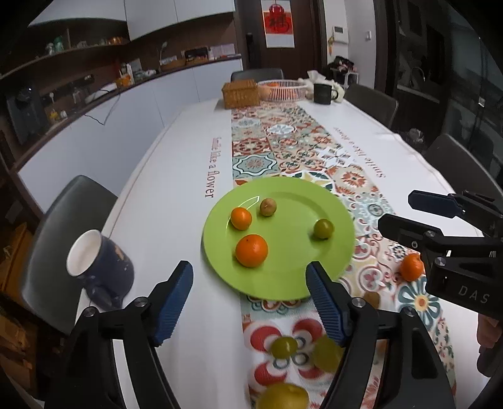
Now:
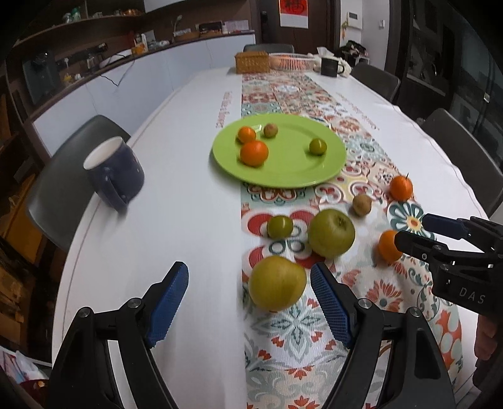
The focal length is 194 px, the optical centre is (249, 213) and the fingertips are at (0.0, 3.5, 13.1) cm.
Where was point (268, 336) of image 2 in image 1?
out of view
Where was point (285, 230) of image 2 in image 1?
[289, 353]
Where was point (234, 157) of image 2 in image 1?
[229, 253]
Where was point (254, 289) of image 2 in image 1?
out of view
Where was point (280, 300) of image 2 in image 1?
out of view
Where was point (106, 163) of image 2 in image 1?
[91, 270]
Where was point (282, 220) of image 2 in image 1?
[286, 343]
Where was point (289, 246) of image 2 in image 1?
[293, 360]
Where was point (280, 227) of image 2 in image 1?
[285, 350]
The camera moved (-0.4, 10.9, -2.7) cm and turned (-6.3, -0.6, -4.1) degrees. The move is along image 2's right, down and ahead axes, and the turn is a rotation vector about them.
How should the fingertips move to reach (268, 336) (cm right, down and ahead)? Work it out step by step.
Match in image 1: out of view, so can't triangulate
Depth by eye ≈ 15.1 cm
Right of the camera ≈ 1.7 cm
Down from the camera ≈ 11.2 cm
From the fingertips = (right, down, depth) − fingertips = (1.7, 11.2, 15.1) − (0.0, 3.5, 13.1) = (1.7, 7.7, 2.0) cm
Between the fingers? no
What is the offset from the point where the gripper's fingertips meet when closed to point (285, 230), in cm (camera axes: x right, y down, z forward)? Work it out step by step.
Match in image 1: (289, 353)
Lens distortion: too large to triangulate
Depth by eye ≈ 19.7 cm
Right of the camera = (x − centre x) × depth / focal length = (285 − 249) × 19.7 / 194 = 3.7 cm
Down from the camera = (y − centre y) × depth / focal length = (230 − 213) × 19.7 / 194 = 1.7 cm
From the fingertips = (right, down, depth) − fingertips = (3.7, 1.7, 19.7) − (0.0, 3.5, 13.1) = (3.7, -1.8, 6.6) cm
Between the fingers? no
